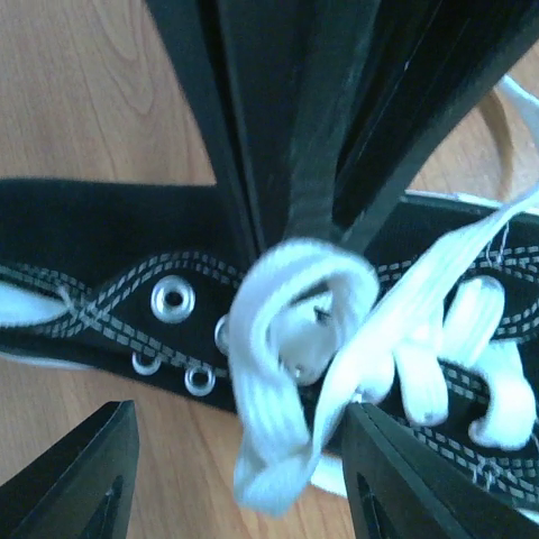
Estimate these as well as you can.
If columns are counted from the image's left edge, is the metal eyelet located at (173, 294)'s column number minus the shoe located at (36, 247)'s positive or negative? positive
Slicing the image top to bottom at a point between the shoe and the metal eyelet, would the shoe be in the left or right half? left
